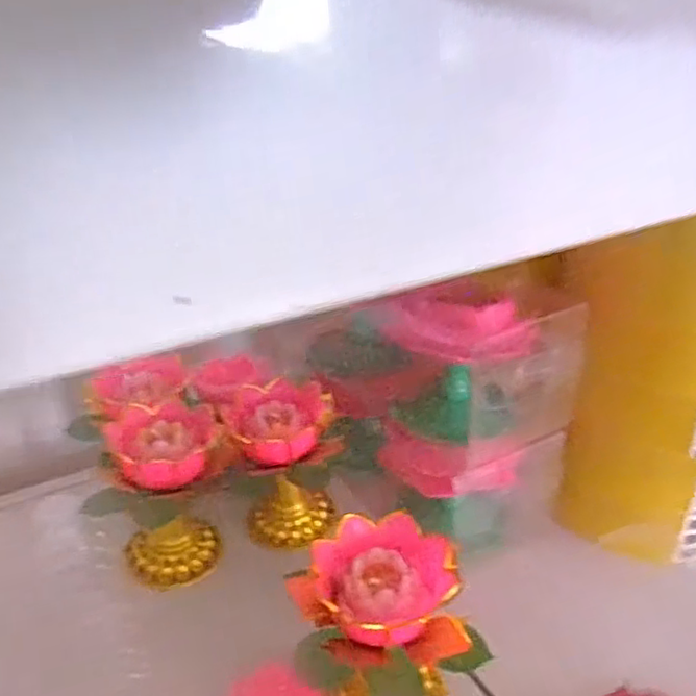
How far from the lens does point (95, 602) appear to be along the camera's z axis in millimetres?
404

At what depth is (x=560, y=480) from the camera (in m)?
0.454

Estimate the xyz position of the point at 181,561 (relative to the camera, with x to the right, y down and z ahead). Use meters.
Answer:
(-0.109, 0.140, 0.442)

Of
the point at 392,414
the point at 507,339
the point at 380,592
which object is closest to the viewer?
the point at 380,592

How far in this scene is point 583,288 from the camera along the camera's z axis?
17.16 inches

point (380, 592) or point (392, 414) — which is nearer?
point (380, 592)

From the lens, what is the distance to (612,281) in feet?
1.415

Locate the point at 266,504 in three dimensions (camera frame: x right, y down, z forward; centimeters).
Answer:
(-5.7, 11.0, 47.2)

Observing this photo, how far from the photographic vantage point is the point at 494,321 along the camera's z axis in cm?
40.7

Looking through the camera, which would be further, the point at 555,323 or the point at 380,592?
the point at 555,323

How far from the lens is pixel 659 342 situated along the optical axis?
42.5cm

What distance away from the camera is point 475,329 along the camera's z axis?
16.10 inches

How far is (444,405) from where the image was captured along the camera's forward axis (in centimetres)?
43.3

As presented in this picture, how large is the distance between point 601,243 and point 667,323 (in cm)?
6.5

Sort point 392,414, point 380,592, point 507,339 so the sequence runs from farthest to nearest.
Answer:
point 392,414 > point 507,339 > point 380,592

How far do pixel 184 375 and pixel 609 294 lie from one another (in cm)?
29.4

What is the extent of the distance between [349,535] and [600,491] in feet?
0.661

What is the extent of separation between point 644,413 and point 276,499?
0.831ft

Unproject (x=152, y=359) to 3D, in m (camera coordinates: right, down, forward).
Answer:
(-0.144, 0.009, 0.495)

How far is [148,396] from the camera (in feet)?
1.497

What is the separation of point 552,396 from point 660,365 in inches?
2.78

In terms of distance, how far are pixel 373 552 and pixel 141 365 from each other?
241mm

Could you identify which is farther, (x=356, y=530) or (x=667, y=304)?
(x=667, y=304)
